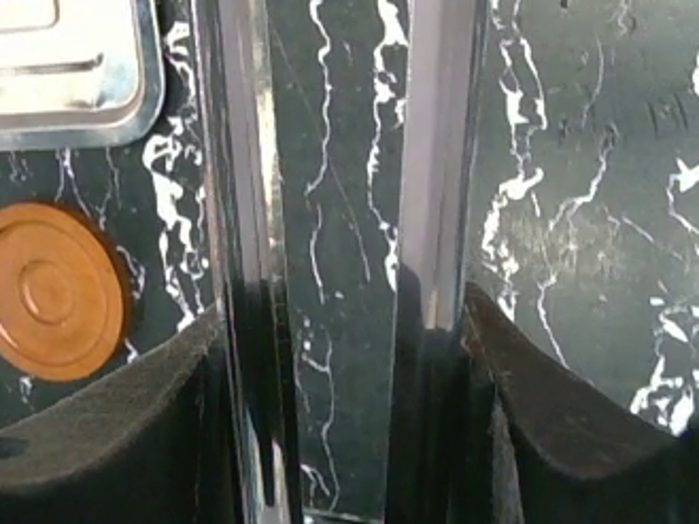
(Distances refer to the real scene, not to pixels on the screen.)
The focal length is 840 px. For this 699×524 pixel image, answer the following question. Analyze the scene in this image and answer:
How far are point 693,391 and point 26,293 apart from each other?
1.242 ft

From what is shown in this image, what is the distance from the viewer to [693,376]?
400mm

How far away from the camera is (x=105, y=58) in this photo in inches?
17.91

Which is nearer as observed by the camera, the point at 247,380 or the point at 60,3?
the point at 247,380

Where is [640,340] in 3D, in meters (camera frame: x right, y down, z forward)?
(0.142, 0.038, 0.403)

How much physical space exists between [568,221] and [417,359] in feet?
1.01

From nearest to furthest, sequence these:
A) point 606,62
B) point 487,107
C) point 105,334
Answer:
1. point 606,62
2. point 487,107
3. point 105,334

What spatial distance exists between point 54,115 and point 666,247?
1.105 ft

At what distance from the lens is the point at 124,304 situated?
488 millimetres

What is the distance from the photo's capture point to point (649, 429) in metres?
0.08

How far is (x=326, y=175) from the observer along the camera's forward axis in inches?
17.05

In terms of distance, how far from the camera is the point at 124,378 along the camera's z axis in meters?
0.10

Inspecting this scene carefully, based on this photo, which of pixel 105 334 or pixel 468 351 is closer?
pixel 468 351

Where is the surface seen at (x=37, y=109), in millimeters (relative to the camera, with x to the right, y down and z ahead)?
(-177, -87, 479)

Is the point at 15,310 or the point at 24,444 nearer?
the point at 24,444

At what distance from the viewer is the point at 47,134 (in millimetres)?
477

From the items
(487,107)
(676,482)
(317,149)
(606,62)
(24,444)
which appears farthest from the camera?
(317,149)

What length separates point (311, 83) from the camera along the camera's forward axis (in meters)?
0.42

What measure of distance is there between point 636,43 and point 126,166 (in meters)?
0.28

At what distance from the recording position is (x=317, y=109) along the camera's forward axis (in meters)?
0.42

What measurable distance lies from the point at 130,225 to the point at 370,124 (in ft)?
0.52

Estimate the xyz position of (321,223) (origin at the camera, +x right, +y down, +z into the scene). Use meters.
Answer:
(-0.014, -0.021, 0.442)

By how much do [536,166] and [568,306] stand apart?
72 millimetres
